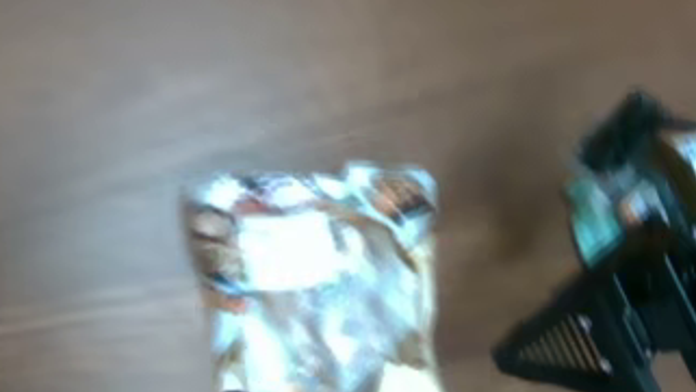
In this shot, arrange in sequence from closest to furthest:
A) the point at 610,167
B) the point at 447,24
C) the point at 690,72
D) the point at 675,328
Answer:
the point at 675,328, the point at 610,167, the point at 447,24, the point at 690,72

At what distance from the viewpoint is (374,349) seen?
445 millimetres

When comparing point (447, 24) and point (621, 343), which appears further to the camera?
point (447, 24)

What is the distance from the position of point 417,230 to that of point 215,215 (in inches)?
5.28

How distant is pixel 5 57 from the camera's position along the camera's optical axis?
38.5cm

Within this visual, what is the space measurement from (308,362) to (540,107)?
24.9 cm

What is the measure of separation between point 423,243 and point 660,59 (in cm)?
25.8

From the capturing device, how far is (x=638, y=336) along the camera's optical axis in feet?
1.08

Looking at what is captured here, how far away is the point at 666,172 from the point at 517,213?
164 mm

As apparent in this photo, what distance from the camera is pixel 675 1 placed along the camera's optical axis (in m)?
0.58

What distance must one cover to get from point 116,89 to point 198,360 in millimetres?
167

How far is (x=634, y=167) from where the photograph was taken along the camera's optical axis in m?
0.35

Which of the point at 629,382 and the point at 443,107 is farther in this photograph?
the point at 443,107

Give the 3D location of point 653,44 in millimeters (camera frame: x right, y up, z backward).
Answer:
(237, 119, -569)

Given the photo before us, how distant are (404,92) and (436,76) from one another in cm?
2.8

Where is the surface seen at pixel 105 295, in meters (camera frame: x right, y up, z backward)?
(-0.138, -0.057, -0.390)

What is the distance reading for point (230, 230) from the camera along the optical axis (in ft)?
1.39

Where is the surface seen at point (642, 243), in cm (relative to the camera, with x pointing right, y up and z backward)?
(13.4, -2.2, -33.6)

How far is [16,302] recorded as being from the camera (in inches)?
14.64

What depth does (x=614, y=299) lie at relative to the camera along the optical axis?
1.081ft

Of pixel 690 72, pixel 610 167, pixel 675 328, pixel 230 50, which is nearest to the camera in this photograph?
pixel 675 328

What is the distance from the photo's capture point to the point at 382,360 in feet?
1.47

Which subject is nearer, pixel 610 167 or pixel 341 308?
pixel 610 167
